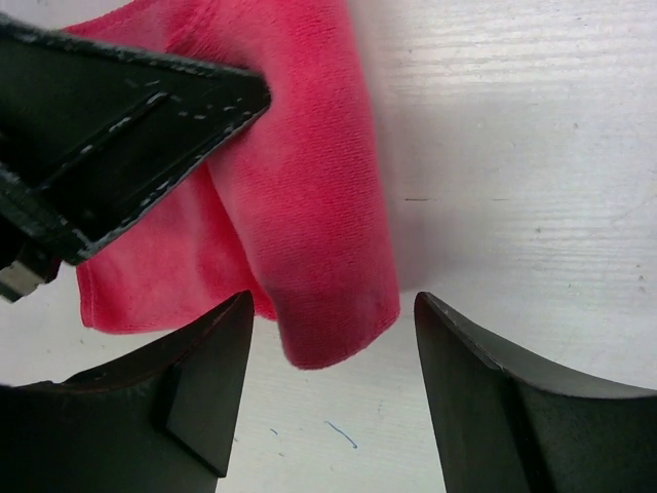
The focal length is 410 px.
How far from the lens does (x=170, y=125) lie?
0.417 feet

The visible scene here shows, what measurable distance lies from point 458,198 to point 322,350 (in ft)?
0.282

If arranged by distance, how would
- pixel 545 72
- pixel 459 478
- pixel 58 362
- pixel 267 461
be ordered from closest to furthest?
pixel 459 478 → pixel 545 72 → pixel 267 461 → pixel 58 362

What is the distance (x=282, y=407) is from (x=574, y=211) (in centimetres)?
18.7

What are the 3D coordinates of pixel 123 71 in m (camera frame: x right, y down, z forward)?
(-0.062, -0.053, 0.116)

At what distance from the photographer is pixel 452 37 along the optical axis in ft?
0.508

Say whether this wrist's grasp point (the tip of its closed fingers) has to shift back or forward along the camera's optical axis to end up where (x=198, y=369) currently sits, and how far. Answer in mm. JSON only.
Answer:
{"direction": "back", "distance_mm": 59}

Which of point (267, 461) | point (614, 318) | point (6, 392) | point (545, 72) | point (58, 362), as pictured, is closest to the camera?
point (6, 392)

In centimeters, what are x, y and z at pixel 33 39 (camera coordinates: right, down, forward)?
(-7.8, -5.5, 10.2)

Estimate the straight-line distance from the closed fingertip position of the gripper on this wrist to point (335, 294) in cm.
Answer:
0.5

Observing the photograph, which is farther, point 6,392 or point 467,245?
point 467,245

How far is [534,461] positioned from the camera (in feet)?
0.206

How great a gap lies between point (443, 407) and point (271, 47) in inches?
4.93

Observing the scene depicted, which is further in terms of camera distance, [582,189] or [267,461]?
[267,461]

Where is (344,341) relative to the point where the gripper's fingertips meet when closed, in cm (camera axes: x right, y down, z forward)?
(0.4, 1.7, 1.0)

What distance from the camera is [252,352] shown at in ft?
0.769

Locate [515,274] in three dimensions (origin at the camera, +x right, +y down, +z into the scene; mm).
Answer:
(79, 10, 178)

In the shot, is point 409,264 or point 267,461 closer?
point 409,264

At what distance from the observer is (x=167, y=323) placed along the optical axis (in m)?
0.220

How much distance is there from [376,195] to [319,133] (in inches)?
1.22

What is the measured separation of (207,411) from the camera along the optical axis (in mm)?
97

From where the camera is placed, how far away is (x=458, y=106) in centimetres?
16.2

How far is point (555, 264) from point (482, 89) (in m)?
0.079

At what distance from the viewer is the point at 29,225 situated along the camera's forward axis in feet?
0.356

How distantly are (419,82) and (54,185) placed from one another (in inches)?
5.28

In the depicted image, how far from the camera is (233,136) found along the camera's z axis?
138 mm

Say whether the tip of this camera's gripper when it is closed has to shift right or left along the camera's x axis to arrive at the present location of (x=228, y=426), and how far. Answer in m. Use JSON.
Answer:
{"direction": "left", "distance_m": 0.030}
